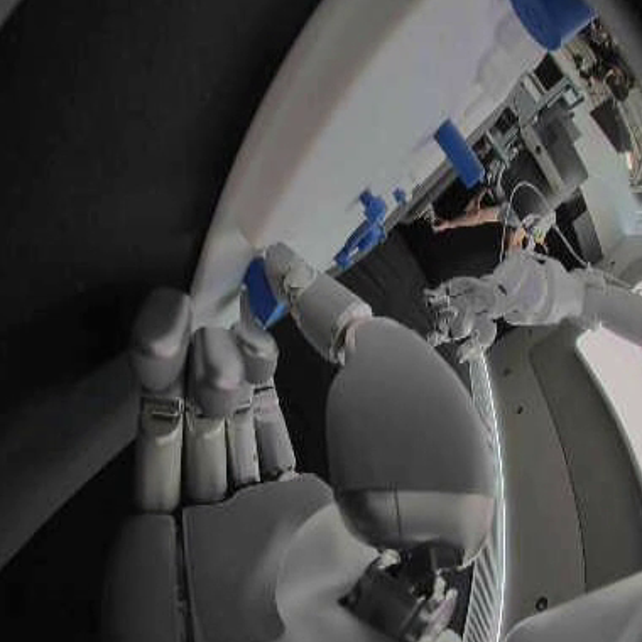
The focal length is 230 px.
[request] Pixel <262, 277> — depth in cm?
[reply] 10.2
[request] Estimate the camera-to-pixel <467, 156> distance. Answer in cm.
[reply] 11.1
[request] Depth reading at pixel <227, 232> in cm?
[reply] 7.0
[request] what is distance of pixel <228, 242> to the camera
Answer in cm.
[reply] 7.6
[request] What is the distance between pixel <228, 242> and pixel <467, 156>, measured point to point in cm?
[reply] 13.9
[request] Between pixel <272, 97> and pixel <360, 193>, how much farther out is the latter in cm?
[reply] 7.1
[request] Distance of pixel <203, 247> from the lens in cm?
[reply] 7.4
